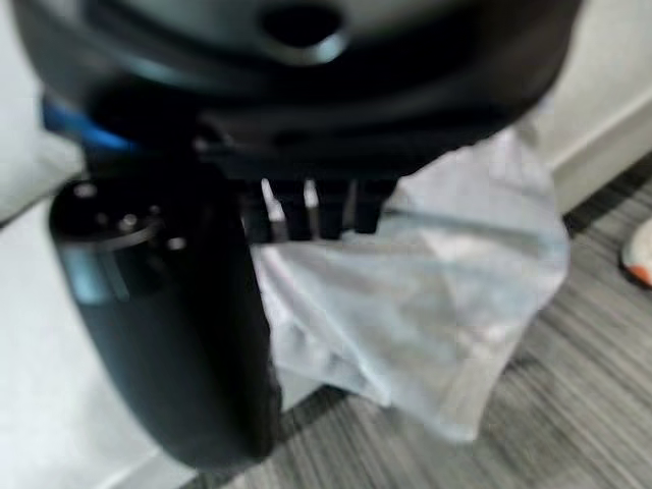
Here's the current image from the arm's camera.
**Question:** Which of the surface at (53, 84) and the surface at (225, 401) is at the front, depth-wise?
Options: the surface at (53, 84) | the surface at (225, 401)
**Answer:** the surface at (53, 84)

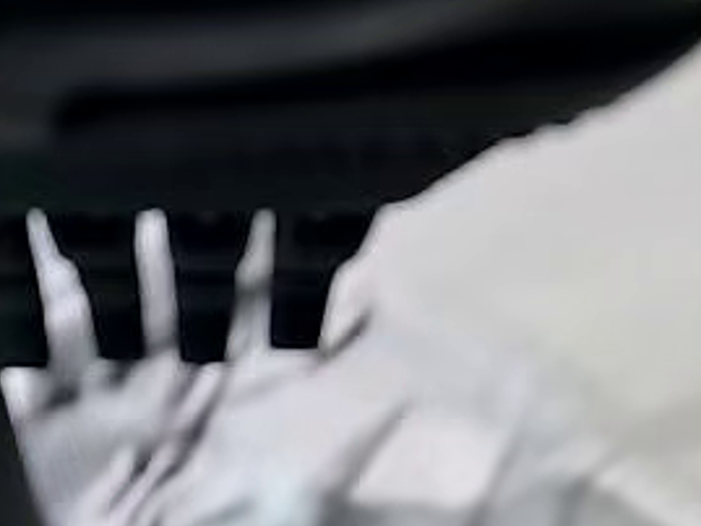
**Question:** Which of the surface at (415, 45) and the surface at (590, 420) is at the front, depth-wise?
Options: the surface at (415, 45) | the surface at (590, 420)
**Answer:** the surface at (415, 45)

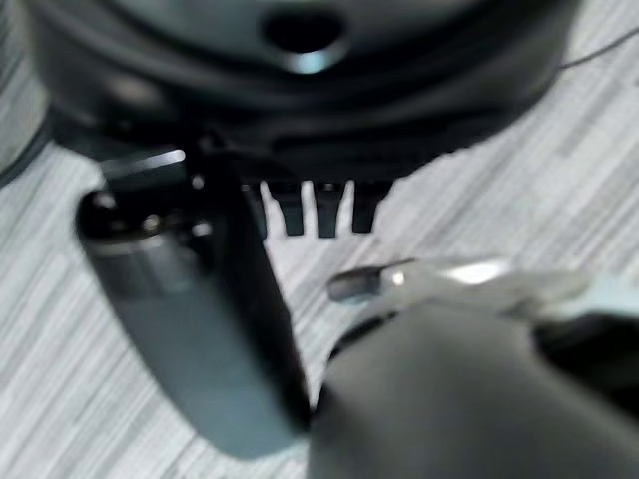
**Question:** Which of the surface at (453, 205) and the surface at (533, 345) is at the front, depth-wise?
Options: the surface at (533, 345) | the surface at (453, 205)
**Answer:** the surface at (533, 345)

